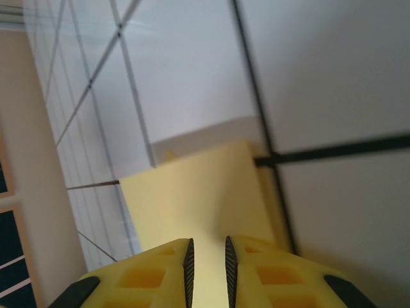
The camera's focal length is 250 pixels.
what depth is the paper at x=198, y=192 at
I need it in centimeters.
Approx. 11.9 centimeters
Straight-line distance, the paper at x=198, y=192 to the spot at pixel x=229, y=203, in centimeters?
Approx. 1.8 centimeters
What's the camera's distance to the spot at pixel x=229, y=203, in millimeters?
Approx. 106 millimeters
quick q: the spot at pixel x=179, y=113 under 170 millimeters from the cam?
Yes
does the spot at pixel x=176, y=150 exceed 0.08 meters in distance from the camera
Yes
